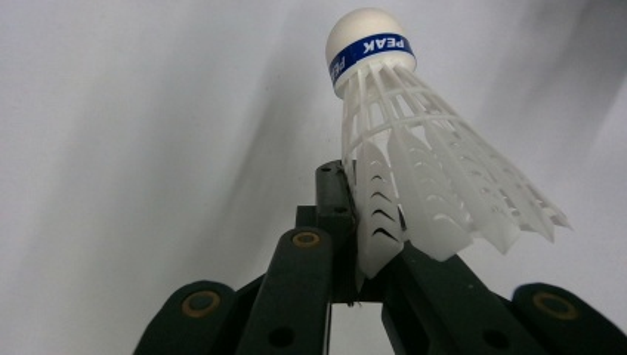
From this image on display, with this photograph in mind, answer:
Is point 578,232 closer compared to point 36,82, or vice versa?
point 36,82

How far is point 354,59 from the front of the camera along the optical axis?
4.23 inches

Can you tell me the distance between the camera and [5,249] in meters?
0.165

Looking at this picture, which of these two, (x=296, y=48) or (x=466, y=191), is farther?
(x=296, y=48)

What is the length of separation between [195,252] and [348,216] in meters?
0.120

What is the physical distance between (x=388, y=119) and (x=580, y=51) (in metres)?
0.170

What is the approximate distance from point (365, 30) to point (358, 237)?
69 millimetres

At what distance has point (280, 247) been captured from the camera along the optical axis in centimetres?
7.2

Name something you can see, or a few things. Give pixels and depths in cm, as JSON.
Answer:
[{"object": "white plastic shuttlecock", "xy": [413, 170], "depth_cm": 8.1}]

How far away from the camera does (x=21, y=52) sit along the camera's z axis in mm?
160

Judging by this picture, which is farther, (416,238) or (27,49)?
(27,49)

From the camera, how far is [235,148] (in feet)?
0.561

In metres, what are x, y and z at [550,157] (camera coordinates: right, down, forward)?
(0.137, -0.012, 0.184)

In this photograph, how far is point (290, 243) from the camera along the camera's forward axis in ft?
0.244

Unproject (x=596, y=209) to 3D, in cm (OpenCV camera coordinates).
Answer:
(16.8, 1.9, 18.9)

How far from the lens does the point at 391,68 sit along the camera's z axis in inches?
4.01

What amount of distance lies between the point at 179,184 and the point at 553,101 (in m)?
0.214

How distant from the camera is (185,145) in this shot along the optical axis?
16.9cm
